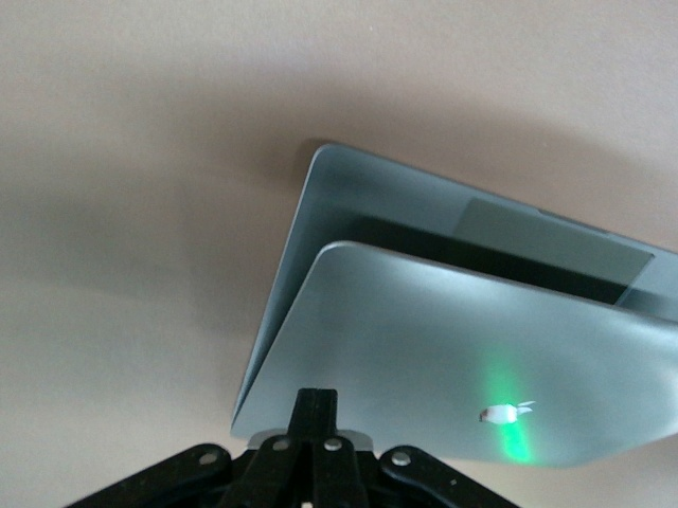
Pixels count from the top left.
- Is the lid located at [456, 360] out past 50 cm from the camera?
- no
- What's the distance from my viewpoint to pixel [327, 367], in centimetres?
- Looks like 22.8 cm.
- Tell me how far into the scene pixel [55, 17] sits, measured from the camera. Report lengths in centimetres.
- It's about 15.7 cm away.
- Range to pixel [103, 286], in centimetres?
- I'd say 21.8 cm.
